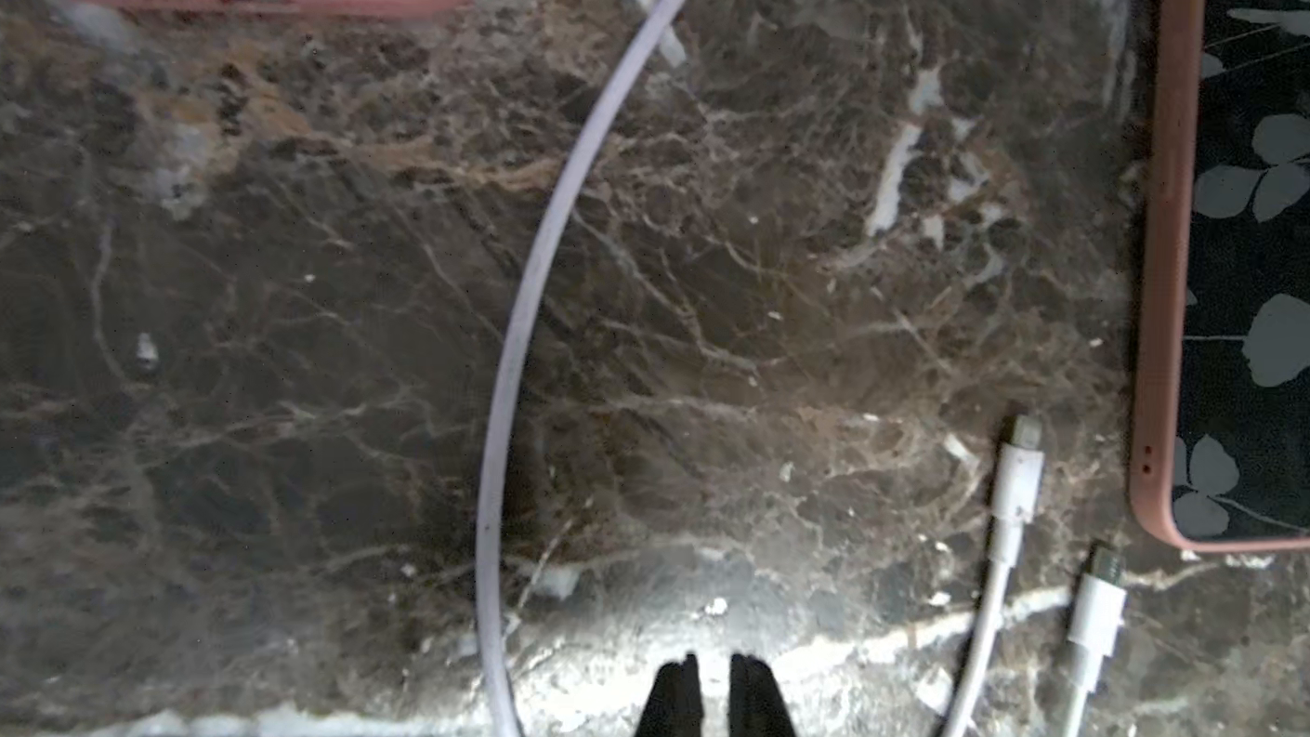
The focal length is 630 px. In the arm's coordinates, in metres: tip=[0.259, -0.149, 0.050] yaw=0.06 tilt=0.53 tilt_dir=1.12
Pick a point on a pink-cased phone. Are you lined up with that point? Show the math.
Pink-cased phone: at (1283, 45)
Spot straight below the gripper: (665, 589)
Gap right in the picture ≈ 0.153 m
Gap up in the picture ≈ 0.116 m
Picture right, in the arm's axes = (cos(yaw), sin(yaw)) = (cos(0.06), sin(0.06)) = (0.998, 0.060)
Picture up, in the arm's axes = (-sin(yaw), cos(yaw)) = (-0.060, 0.998)
Move = gap right × picture right + gap up × picture up = 0.153 × (0.998, 0.060) + 0.116 × (-0.060, 0.998) = (0.146, 0.125) m
Target = tip + move = (0.259, -0.149) + (0.146, 0.125) = (0.405, -0.024) m
Distance to move = √(0.146² + 0.125²) = 0.192 m
Lined up (within 0.02 m)? 0.192 ≥ 0.02, so no
